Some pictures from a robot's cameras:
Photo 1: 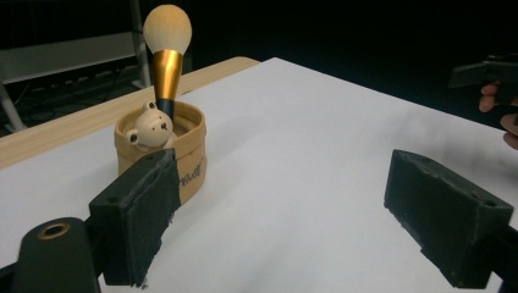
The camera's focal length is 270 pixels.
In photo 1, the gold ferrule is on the left.
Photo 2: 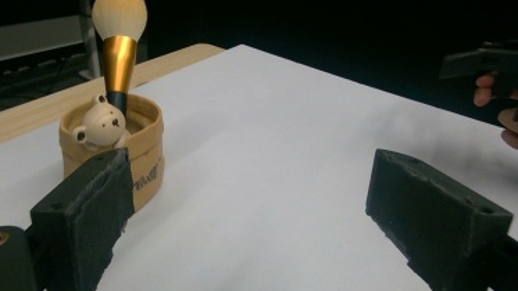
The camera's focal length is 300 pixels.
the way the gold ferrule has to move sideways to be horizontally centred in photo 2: right.
